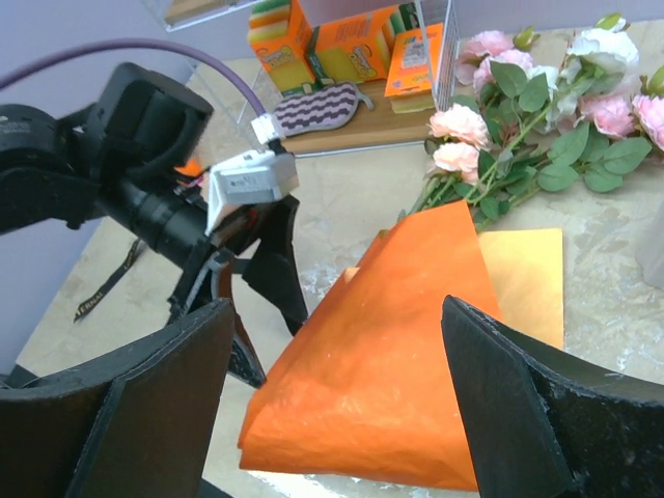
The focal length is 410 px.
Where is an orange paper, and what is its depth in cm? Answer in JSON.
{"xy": [356, 399], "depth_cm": 34.9}
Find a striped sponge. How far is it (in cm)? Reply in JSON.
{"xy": [326, 109], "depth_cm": 62.6}
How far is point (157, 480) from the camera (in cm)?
8.7
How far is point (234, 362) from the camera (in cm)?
31.3
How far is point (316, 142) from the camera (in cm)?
62.9
